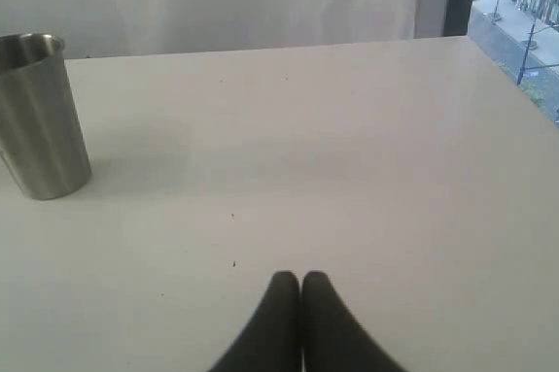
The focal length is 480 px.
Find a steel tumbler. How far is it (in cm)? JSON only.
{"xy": [31, 115], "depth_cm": 38.6}
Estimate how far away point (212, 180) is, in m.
0.454
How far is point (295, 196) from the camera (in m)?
0.427
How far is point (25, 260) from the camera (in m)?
0.371
